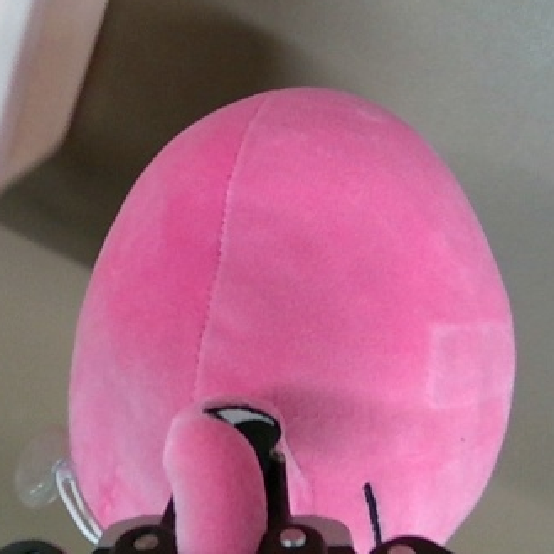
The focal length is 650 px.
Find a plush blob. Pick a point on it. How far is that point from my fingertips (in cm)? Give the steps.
Where the fingertips would meet: at (235, 487), depth ≈ 16.4 cm
Plush blob: at (295, 265), depth ≈ 17.6 cm
Ahead = object depth − fingertip depth = 17.6 − 16.4 = 1.2 cm
Right of the fingertips ≈ 1.5 cm
Down from the fingertips ≈ -5.6 cm
Total distance = √(ahead² + right² + down²) = √(1.2² + 1.5² + (-5.6)²) = 5.9 cm
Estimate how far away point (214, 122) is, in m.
0.210
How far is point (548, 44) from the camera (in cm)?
35.0
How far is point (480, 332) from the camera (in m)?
0.188
